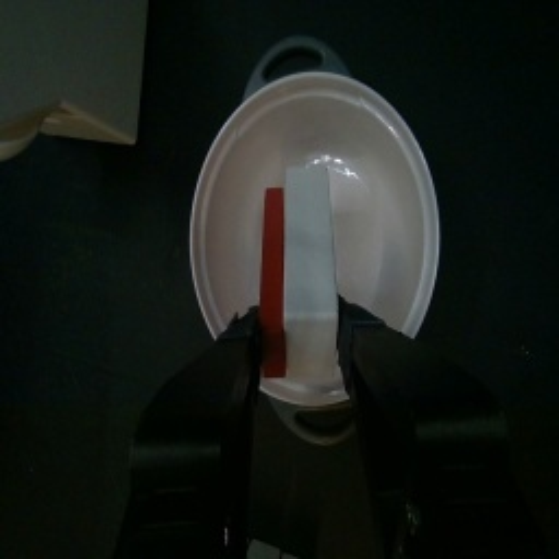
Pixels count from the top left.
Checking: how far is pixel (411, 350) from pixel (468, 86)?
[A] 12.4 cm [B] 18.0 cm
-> [B]
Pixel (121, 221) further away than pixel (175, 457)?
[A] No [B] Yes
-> [B]
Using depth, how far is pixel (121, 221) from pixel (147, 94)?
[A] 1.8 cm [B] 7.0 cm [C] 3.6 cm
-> [B]
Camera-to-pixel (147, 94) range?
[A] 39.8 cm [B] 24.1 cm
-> [B]
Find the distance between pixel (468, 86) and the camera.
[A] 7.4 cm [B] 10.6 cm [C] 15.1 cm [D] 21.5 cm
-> [D]
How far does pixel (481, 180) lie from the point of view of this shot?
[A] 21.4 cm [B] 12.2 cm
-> [A]
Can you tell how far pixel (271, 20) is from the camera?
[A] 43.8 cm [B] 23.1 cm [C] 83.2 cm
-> [B]
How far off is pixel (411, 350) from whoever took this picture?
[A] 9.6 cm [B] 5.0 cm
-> [A]
